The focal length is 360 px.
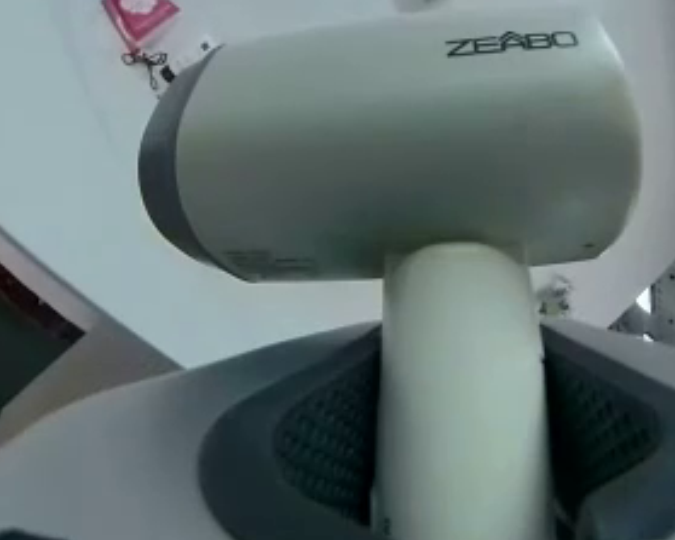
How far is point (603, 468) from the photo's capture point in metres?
0.070

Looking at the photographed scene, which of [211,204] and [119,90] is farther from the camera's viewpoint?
[119,90]

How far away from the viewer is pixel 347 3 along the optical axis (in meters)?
0.594

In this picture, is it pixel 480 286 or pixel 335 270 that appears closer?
pixel 480 286

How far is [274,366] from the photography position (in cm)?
9.4

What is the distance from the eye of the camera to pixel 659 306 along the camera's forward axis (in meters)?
2.967

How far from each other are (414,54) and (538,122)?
37 millimetres

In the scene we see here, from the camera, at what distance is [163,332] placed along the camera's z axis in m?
0.977

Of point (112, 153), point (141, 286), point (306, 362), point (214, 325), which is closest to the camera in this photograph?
point (306, 362)

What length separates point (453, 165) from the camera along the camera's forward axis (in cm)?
8.4

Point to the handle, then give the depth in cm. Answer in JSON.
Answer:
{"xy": [460, 422], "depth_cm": 8.4}

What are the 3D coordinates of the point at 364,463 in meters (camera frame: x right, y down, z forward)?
(0.005, 0.054, 0.104)

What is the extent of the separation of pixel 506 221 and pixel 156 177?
0.355 ft

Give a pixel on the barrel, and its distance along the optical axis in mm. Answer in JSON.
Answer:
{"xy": [402, 146], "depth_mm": 86}

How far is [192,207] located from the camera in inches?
4.48

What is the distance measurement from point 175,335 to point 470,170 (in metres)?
1.030

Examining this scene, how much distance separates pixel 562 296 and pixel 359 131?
137.7 centimetres

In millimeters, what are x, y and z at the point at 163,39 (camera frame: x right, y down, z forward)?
(-355, -394, 599)

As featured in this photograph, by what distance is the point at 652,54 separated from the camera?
2.383 ft
